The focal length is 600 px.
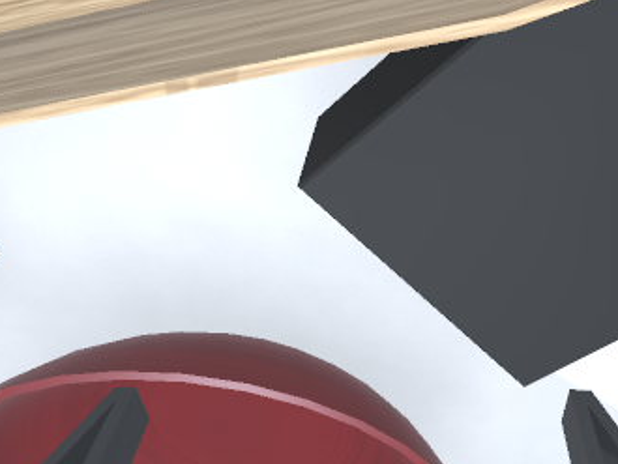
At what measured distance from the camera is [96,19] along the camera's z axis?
145 millimetres

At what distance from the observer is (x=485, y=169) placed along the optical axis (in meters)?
0.122

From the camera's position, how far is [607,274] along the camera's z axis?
13.2cm

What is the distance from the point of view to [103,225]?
0.194 metres

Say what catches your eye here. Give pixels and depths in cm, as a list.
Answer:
- box (617, 94): 10.8 cm

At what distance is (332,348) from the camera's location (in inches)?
8.33

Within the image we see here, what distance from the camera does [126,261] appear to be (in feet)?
0.658

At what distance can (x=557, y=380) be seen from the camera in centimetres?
20.5
